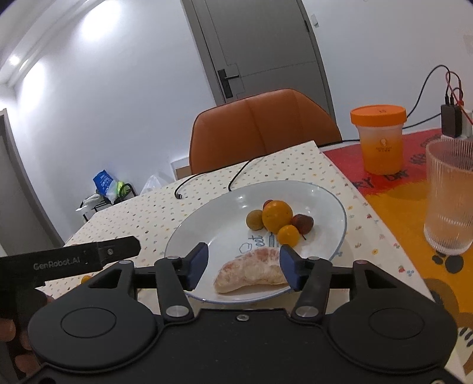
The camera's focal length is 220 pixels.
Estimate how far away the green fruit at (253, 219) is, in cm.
28.6
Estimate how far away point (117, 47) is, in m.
1.326
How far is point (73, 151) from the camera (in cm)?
172.5
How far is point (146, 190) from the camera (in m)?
1.652
